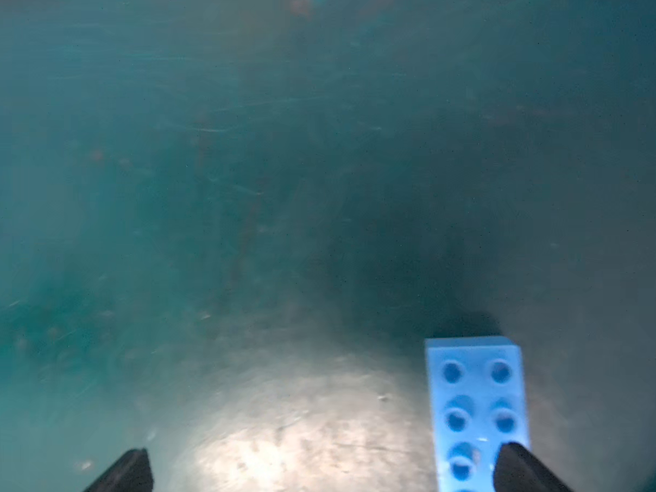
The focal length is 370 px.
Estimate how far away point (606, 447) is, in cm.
14.0
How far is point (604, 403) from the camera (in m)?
0.140
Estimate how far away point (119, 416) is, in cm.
19.7
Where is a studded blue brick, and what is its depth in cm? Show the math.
Pixel: (474, 410)
Edge pixels: (433, 440), (528, 431)
Apparent span = √((528 - 433)² + (440 - 431)²) = 95 px
Physical span ≈ 3.3 cm
Depth = focal length · physical span / apparent span = 370 · 3.3 / 95 = 12.9 cm
